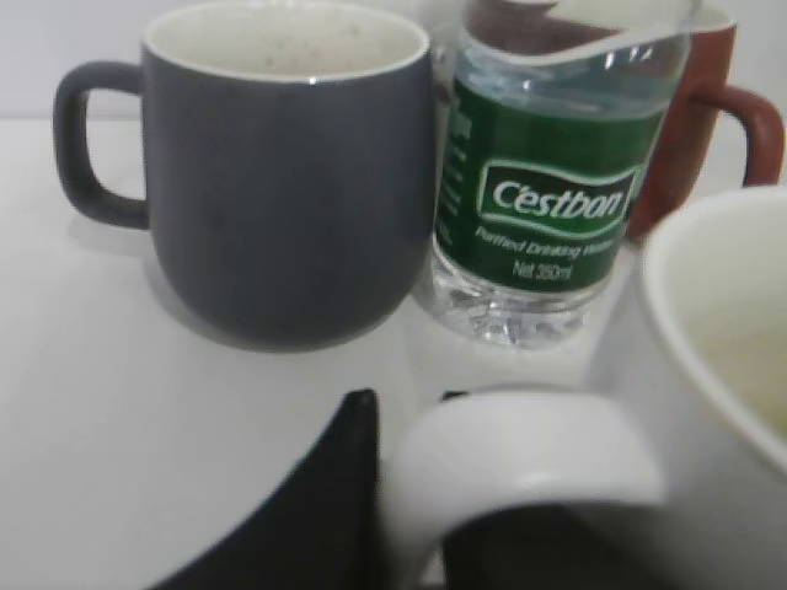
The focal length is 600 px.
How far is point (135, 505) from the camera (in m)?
0.14
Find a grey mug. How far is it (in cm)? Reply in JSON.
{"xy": [289, 171], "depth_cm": 14.6}
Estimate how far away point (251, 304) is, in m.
0.17
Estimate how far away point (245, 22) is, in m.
0.20
